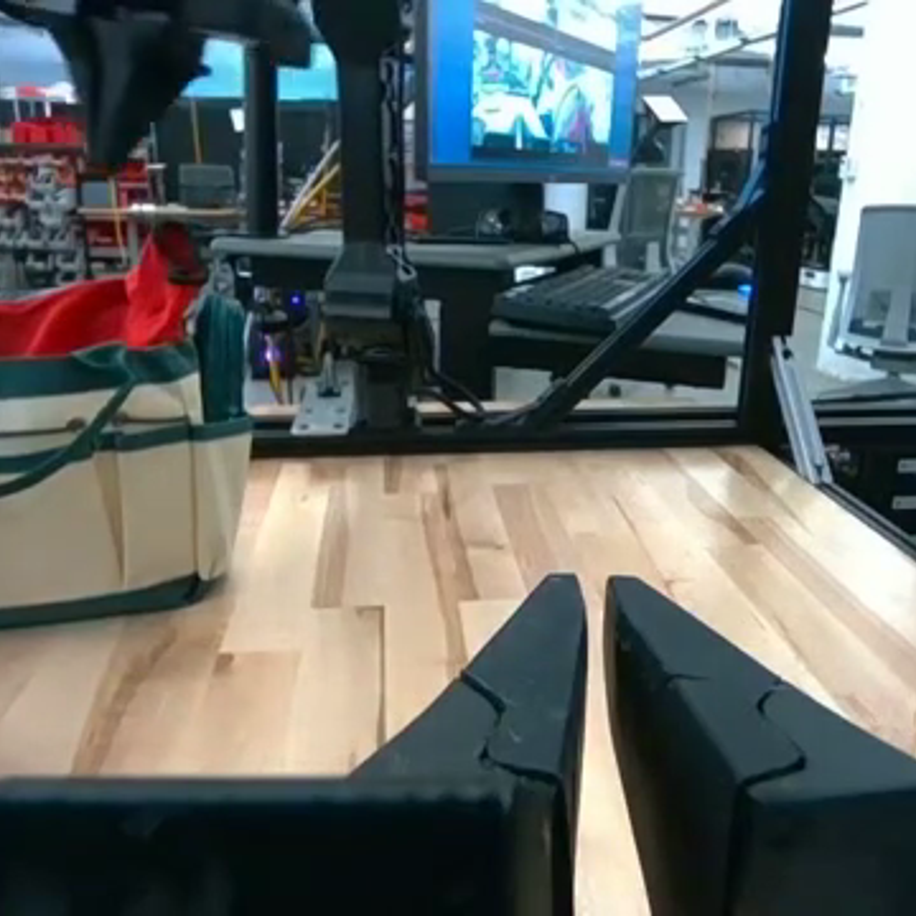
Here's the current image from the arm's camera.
Straight-line range from the fingertips to the bag at column 19, row 461: 35.6 centimeters.
